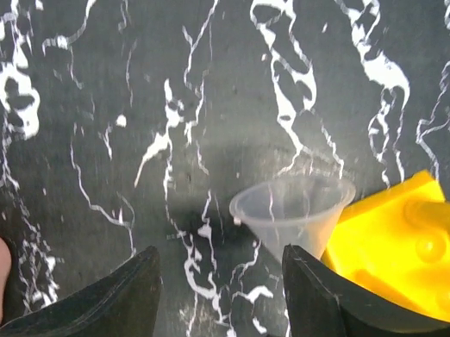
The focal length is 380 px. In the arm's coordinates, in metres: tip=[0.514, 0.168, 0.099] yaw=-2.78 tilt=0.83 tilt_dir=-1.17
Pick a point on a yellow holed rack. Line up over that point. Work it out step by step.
Yellow holed rack: at (432, 252)
Where the gripper would land: (217, 227)
Offset right in the picture ≈ 0.122 m
Offset up in the picture ≈ -0.013 m
Picture right, in the arm's axes = (cos(yaw), sin(yaw)) = (cos(-2.78), sin(-2.78)) = (-0.935, -0.354)
Picture up, in the arm's axes = (-sin(yaw), cos(yaw)) = (0.354, -0.935)
Move = offset right · picture right + offset up · picture up = 0.122 · (-0.935, -0.354) + (-0.013) · (0.354, -0.935) = (-0.119, -0.031) m
Goal = tip + move = (0.514, 0.168) + (-0.119, -0.031) = (0.395, 0.137) m
Distance to move = √((-0.119)² + (-0.031)²) = 0.123 m
Already lined up (within 0.02 m)? 0.123 ≥ 0.02, so no
